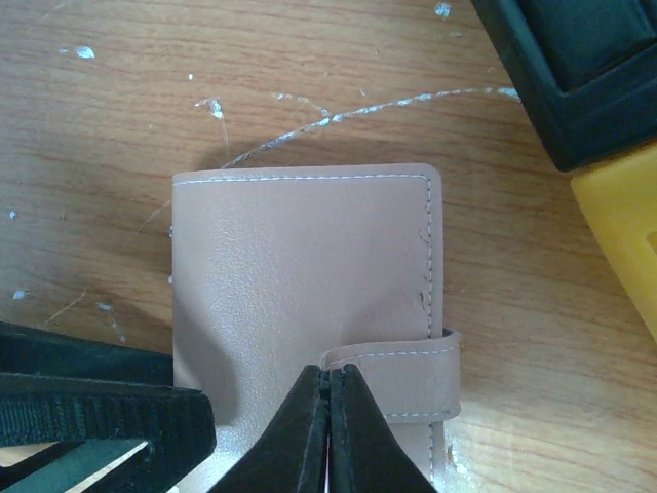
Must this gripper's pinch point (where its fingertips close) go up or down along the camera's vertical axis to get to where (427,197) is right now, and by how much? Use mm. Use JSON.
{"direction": "up", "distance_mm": 45}

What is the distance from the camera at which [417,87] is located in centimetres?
11.8

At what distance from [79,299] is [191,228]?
0.190ft

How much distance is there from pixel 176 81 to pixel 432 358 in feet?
0.37

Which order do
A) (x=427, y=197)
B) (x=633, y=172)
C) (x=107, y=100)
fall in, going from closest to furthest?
(x=633, y=172) < (x=427, y=197) < (x=107, y=100)

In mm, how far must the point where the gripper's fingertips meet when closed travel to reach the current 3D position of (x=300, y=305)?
21

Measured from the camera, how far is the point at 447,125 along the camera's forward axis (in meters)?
0.12

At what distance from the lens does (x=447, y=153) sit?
117 mm

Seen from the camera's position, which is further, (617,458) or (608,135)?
(617,458)

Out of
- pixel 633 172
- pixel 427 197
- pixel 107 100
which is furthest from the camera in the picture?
pixel 107 100

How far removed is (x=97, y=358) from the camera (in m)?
0.12

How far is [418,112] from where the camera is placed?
0.12 metres

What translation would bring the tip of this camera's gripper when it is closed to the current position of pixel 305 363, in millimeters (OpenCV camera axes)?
(-7, -2, 9)

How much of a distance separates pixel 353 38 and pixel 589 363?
11.7 centimetres

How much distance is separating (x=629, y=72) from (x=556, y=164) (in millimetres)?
23

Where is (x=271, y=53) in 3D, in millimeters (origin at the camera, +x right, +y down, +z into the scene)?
(-17, -58, 123)

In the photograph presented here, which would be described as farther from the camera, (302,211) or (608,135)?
(302,211)

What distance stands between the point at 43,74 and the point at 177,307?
0.308 ft

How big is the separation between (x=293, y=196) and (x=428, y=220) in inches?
1.39

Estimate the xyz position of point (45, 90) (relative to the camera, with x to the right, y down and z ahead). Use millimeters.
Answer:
(-94, -51, 133)

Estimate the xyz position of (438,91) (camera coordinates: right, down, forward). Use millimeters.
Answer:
(32, -45, 117)

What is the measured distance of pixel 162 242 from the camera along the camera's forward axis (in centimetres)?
12.9

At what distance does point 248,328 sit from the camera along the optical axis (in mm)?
106

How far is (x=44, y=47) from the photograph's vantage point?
0.13m

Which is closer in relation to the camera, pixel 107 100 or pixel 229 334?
pixel 229 334

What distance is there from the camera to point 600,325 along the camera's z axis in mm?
114

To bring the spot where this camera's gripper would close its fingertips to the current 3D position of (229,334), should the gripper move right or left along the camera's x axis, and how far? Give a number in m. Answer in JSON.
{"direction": "left", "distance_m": 0.028}
